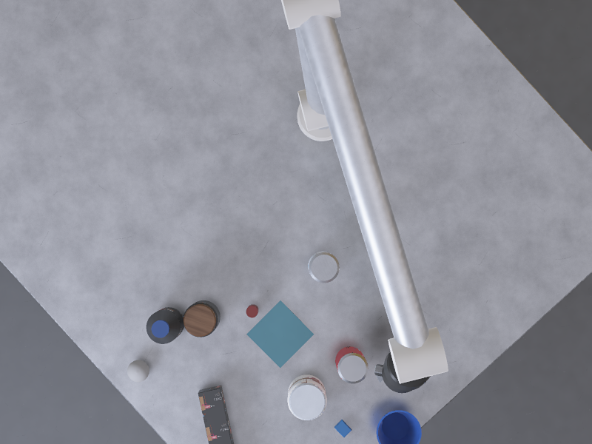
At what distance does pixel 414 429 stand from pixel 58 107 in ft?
2.859

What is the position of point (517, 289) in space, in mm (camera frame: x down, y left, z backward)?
(124, -405, -2304)

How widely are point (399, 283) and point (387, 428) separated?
1.752 feet

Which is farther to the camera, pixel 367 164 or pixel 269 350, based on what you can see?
pixel 269 350

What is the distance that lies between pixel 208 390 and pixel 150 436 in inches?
29.09

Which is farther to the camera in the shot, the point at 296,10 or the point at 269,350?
the point at 269,350

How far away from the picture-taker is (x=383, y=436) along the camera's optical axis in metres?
2.276

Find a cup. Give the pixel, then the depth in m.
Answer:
(399, 428), 2.297 m

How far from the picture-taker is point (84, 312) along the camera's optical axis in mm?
2304

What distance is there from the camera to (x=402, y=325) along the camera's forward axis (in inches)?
73.40

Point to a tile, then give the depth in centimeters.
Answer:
(280, 334), 230.1 centimeters

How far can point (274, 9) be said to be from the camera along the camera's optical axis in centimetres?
230.9

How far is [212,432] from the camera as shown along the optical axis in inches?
88.77

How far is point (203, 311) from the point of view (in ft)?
7.232

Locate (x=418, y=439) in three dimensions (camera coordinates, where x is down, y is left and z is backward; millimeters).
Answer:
(384, -216, -2221)

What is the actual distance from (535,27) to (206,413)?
50.65 inches

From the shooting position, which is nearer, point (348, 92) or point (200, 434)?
point (348, 92)

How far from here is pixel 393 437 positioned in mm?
2297

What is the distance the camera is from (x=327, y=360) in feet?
7.555
